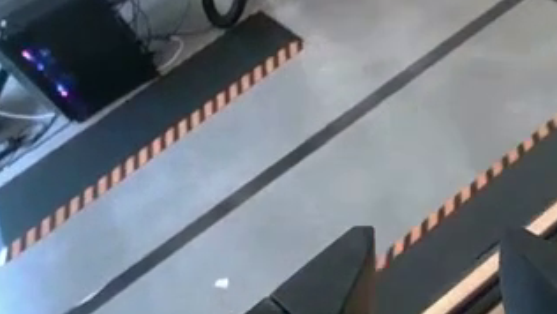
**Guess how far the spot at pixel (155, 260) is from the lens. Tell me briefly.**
Its depth is about 6.9 feet.

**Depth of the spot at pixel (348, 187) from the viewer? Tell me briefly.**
It's 6.3 feet away.

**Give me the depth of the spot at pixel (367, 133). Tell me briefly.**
It's 6.7 feet away.

